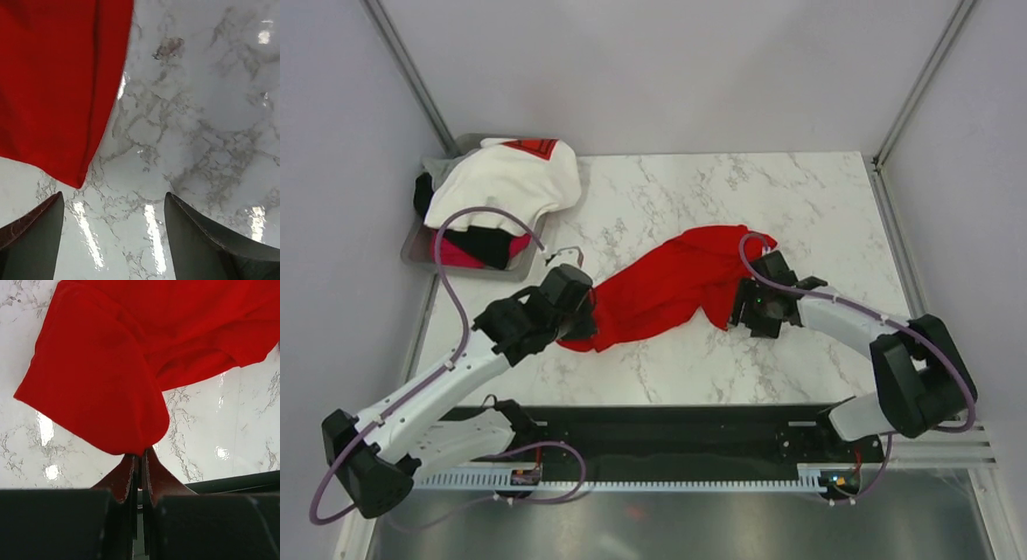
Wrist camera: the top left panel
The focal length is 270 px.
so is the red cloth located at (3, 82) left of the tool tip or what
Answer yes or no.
Yes.
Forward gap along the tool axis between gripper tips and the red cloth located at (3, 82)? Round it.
4 centimetres.
